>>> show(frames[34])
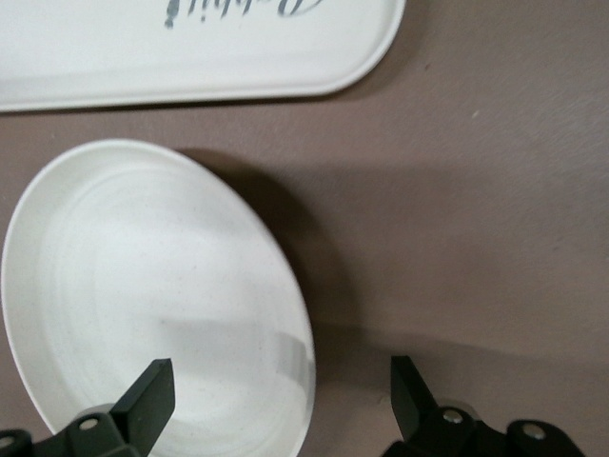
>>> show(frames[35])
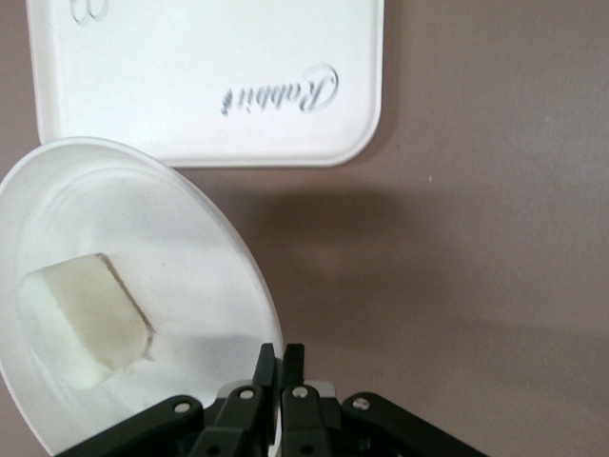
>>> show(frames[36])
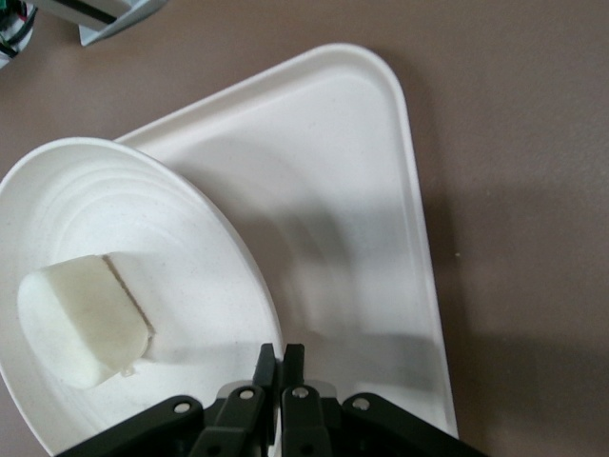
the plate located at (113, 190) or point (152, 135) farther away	point (152, 135)
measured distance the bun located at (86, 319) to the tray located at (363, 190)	145 millimeters
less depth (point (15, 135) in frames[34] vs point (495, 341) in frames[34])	point (495, 341) in frames[34]
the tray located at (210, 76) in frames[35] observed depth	264 millimeters
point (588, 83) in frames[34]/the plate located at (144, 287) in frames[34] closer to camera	point (588, 83) in frames[34]
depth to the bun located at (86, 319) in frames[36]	176 millimeters
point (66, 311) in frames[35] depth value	176 millimeters
